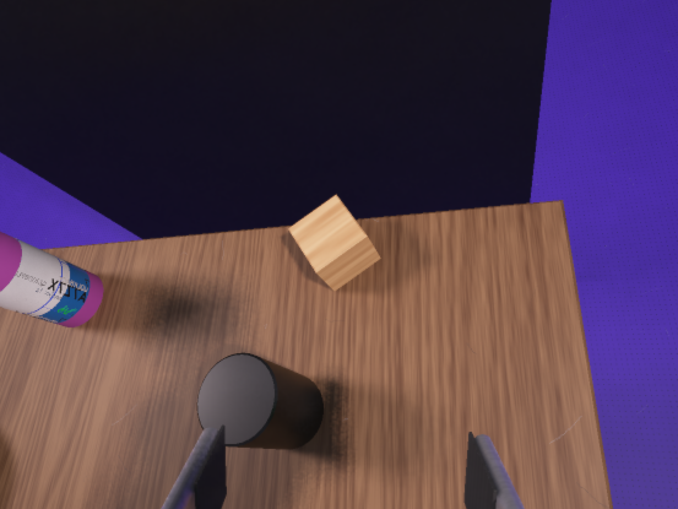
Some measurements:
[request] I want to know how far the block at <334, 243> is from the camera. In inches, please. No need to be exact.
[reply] 12 in.
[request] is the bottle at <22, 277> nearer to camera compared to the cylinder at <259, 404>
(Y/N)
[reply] N.
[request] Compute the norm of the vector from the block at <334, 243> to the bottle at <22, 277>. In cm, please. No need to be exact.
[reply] 22 cm.
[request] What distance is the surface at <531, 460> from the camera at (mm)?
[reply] 262 mm.
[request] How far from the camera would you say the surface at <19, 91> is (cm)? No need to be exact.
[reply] 48 cm.
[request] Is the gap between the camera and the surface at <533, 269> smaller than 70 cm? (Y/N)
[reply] Y.
